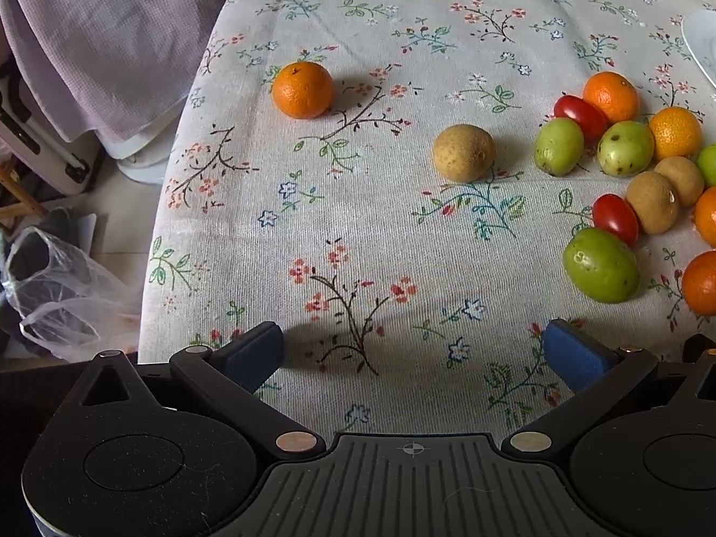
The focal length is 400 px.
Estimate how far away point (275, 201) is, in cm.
18.4
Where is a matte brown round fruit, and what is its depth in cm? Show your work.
Location: (462, 149)
Opposite edges: (432, 153), (495, 153)
Size in the image = 495 - 432 = 63 px
Real size ~ 2.9 cm
Distance from the camera = focal length * real size / size in the image = 400 * 2.9 / 63 = 18.4 cm
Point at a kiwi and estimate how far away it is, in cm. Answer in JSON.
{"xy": [650, 193], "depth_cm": 15.8}
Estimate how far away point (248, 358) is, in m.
0.112
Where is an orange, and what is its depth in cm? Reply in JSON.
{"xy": [301, 89], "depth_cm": 19.1}
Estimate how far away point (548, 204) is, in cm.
18.1
